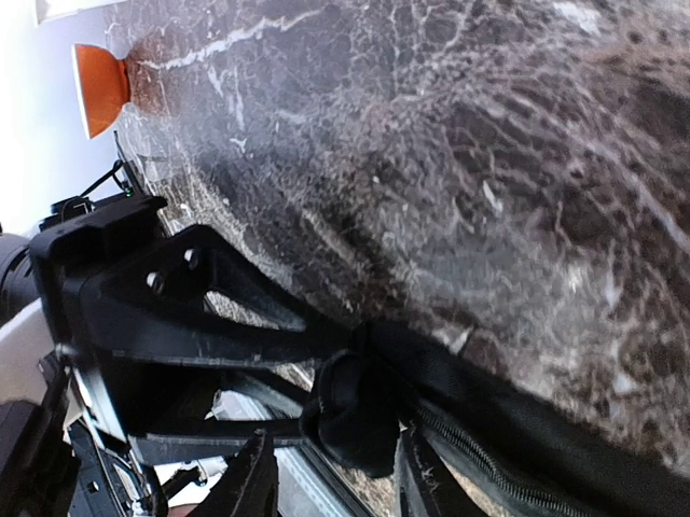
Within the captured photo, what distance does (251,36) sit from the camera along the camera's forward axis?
11.9 cm

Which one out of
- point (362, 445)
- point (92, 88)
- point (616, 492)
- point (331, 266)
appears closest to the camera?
point (616, 492)

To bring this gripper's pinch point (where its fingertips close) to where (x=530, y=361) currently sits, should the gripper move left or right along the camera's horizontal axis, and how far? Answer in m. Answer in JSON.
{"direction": "right", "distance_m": 0.046}

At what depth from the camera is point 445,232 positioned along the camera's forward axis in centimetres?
8.6

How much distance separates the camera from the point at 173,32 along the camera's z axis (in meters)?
0.181

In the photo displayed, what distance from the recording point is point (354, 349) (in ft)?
0.370

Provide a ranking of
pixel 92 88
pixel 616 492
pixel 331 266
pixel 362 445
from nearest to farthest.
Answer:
pixel 616 492 → pixel 362 445 → pixel 331 266 → pixel 92 88

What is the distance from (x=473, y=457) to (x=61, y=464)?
0.124 metres

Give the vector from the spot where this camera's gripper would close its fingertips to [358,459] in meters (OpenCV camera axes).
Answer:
(0.007, 0.010, 0.010)

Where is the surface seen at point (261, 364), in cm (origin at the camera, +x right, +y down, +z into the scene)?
(-2.1, 3.0, 10.1)

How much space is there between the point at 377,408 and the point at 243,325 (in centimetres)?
4.8

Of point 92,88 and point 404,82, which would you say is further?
point 92,88

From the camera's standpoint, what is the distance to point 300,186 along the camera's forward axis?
0.130 metres

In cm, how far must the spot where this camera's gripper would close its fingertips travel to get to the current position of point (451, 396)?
3.8

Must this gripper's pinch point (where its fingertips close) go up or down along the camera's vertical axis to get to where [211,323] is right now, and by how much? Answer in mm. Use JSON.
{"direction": "up", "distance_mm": 34}

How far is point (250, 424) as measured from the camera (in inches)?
4.66

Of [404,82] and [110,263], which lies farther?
[110,263]

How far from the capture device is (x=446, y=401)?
0.106 meters

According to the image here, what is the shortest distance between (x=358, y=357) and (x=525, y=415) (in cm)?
5.1

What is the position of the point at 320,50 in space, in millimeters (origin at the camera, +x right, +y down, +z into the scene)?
(-4, -60, 95)

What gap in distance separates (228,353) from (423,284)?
57 mm

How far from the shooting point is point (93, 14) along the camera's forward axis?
16.33 inches

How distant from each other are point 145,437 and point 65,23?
0.636 metres

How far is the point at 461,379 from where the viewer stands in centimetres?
9.8

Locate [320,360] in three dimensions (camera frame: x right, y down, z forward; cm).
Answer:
(-0.4, 2.9, 10.3)

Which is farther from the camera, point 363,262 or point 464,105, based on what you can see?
point 363,262

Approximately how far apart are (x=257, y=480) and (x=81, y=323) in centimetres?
7.1
